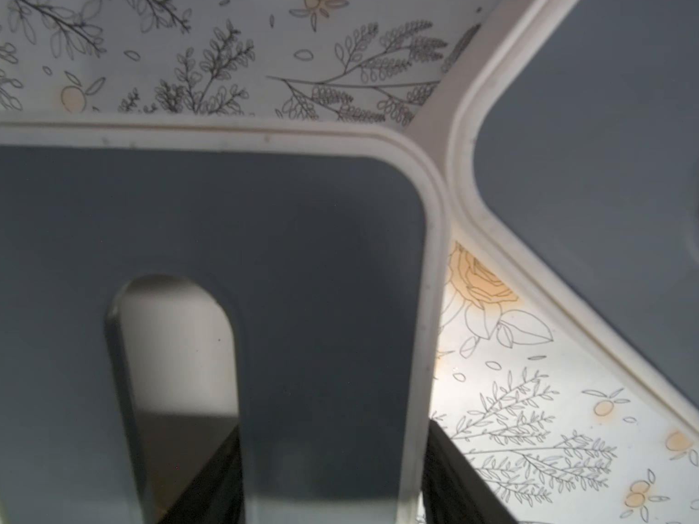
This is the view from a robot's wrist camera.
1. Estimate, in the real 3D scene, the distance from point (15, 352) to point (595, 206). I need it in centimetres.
approx. 13.2 centimetres
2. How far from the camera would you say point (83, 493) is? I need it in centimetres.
approx. 7.9 centimetres
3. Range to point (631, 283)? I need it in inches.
approx. 2.8 inches
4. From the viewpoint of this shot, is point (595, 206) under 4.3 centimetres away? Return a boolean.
false
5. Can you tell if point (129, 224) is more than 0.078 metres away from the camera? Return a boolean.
false
